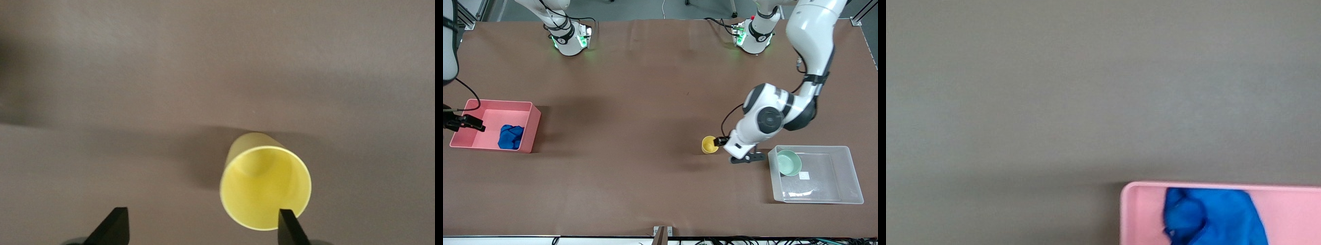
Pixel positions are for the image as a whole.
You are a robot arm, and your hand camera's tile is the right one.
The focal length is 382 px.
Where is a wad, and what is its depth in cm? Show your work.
Pixel: (1216, 242)
Edge pixels: (1169, 240), (1268, 242)
Size in pixels = √((1268 - 1169)² + (242 - 240)²) = 99 px
Real size ≈ 12.0 cm
Distance from the camera = focal length · real size / size in pixels = 382 · 12.0 / 99 = 46.3 cm
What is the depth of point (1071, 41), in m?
0.461
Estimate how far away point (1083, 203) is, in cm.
48.3
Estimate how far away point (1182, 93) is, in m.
0.469
